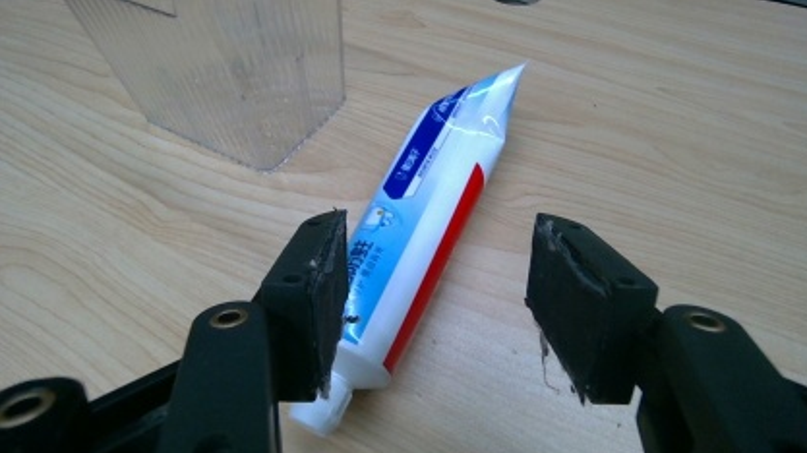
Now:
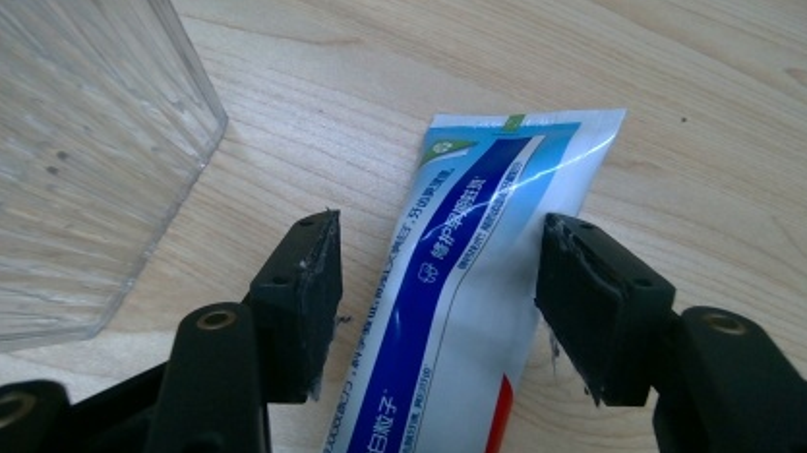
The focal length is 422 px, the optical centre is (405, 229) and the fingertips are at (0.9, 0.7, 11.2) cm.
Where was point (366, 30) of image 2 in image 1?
[416, 69]
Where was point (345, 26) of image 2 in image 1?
[406, 67]
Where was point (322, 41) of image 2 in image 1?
[394, 73]
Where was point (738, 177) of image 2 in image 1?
[631, 129]
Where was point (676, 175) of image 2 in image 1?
[592, 127]
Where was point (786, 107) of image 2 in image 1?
[659, 102]
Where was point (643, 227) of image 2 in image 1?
[571, 147]
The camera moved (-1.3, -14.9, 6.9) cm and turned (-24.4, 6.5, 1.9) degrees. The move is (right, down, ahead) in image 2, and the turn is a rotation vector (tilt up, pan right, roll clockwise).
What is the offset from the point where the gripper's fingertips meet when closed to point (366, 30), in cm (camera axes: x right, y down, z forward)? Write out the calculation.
In image 1: (416, 69)
Lens distortion: small
Without the rotation = (416, 69) rotated by (24.4, -6.5, -1.9) degrees = (352, -197)
Shift in y = -197 - 30 = -227 px
Pixels from centre = -197 - 229 = -426 px
Depth = (focal length * move down - pixels from centre * move ahead) / shift = (422 * (-14.9) - (-426) * 6.9) / (-227) = (-6287.8 - (-2939.4)) / (-227) = -3348.4 / (-227) = 14.8 cm
Right of the camera = (x - centre x) * depth / focal length = (366 - 405) * 14.8 / 422 = -1.4 cm
Down from the camera = (y - centre y) * depth / focal length = (30 - 229) * 14.8 / 422 = -7.0 cm
Offset = (right, down, depth) - fingertips = (-1.4, -7.0, 14.8) - (0.9, 0.7, 11.2) = (-2.3, -7.7, 3.6) cm
Between the fingers? no
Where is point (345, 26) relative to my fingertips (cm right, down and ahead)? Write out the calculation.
In image 1: (406, 67)
Lens distortion: small
Without the rotation = (406, 67) rotated by (24.4, -6.5, -1.9) degrees = (338, -201)
Shift in y = -201 - 26 = -227 px
Pixels from centre = -201 - 229 = -430 px
Depth = (focal length * move down - pixels from centre * move ahead) / shift = (422 * (-14.9) - (-430) * 6.9) / (-227) = (-6287.8 - (-2967)) / (-227) = -3320.8 / (-227) = 14.6 cm
Right of the camera = (x - centre x) * depth / focal length = (345 - 405) * 14.6 / 422 = -2.1 cm
Down from the camera = (y - centre y) * depth / focal length = (26 - 229) * 14.6 / 422 = -7.0 cm
Offset = (right, down, depth) - fingertips = (-2.1, -7.0, 14.6) - (0.9, 0.7, 11.2) = (-3.0, -7.7, 3.4) cm
Between the fingers? no
